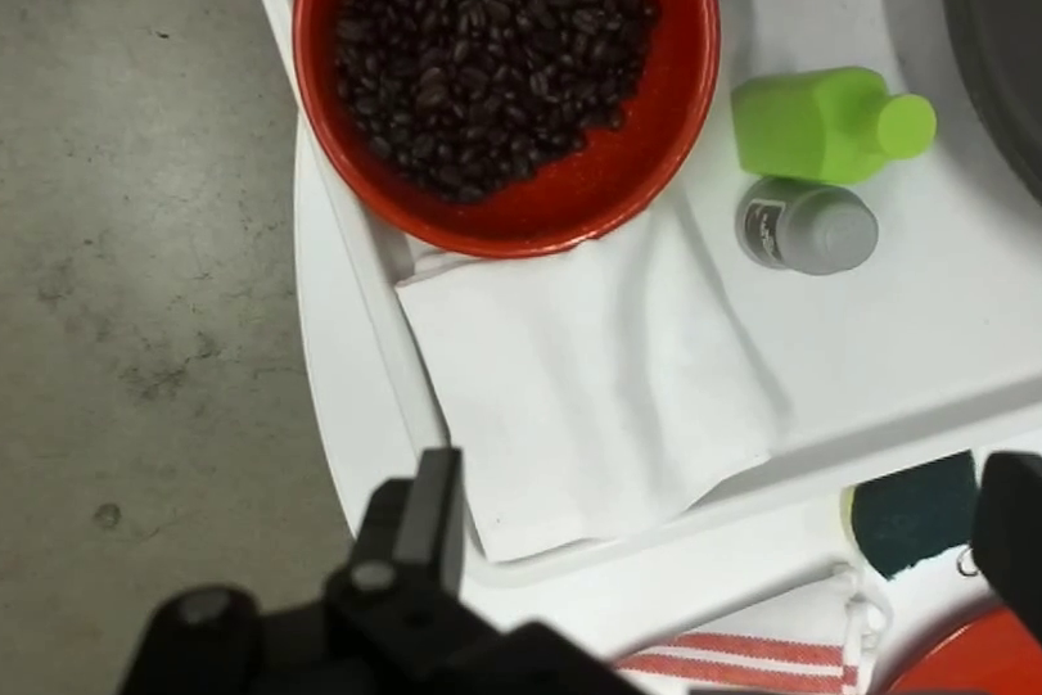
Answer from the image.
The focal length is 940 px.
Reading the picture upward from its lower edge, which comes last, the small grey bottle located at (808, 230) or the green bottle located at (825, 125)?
the green bottle

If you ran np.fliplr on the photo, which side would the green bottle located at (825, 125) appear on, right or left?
left

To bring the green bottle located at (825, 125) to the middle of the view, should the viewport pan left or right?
right

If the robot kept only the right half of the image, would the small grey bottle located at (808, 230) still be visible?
yes

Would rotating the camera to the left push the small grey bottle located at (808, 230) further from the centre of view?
yes

